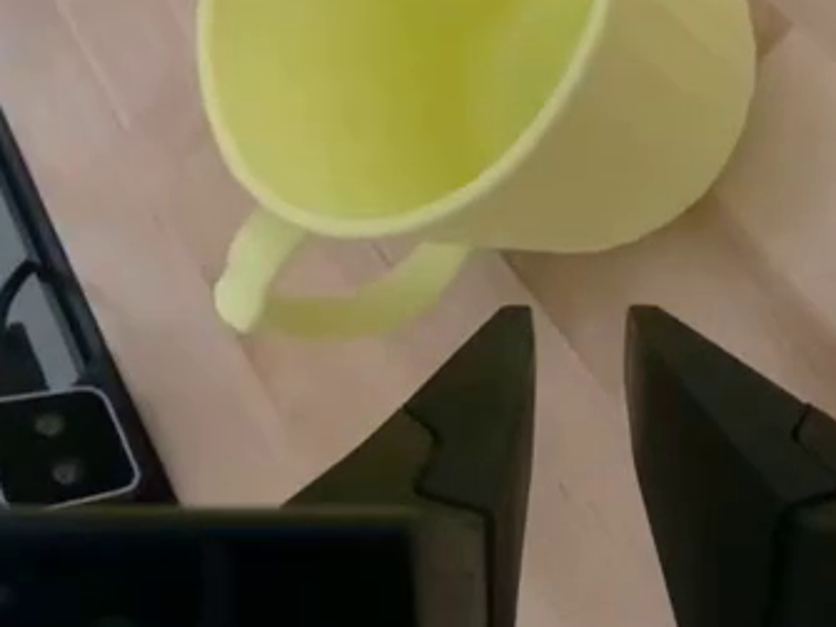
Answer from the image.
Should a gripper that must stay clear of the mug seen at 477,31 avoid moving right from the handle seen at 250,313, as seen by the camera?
Yes
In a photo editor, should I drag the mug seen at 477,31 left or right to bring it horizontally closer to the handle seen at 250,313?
Left
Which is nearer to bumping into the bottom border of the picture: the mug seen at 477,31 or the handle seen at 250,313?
The handle
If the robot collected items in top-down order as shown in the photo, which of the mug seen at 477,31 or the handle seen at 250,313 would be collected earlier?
The mug
